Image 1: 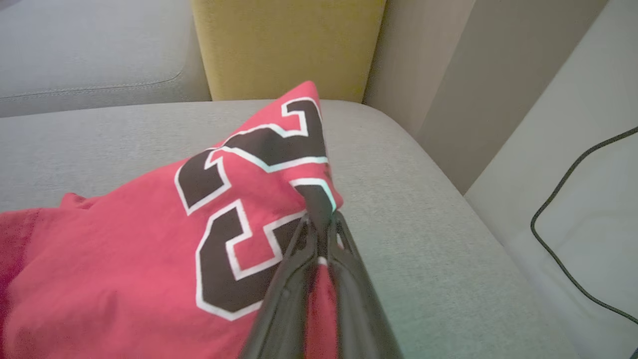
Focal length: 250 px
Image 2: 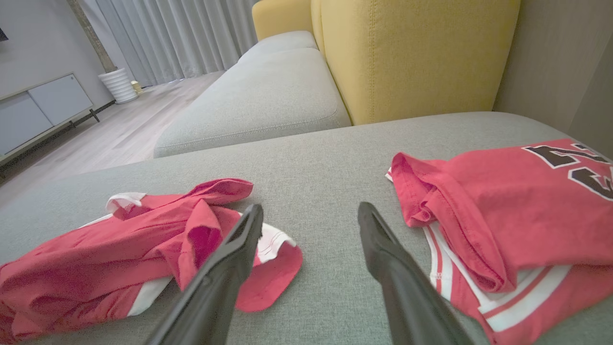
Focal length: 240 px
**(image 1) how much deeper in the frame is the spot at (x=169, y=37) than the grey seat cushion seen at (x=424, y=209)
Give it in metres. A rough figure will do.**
0.30

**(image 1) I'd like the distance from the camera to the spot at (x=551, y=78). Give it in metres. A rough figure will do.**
0.38

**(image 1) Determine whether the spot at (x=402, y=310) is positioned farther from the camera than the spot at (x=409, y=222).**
no

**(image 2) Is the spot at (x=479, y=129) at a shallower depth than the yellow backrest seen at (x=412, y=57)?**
yes

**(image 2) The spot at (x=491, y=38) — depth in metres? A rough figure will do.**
0.43

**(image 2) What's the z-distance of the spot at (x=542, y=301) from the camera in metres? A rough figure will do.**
0.15

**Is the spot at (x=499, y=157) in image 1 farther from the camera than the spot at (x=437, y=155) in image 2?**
yes

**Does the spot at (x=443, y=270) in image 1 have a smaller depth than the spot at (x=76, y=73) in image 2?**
yes

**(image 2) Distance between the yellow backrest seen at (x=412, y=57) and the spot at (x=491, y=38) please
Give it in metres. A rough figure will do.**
0.15

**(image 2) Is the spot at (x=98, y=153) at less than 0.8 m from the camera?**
no

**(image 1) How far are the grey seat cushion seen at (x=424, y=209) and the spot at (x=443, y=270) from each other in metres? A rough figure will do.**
0.07

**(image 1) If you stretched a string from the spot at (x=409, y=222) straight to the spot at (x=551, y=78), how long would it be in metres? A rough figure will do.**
0.40

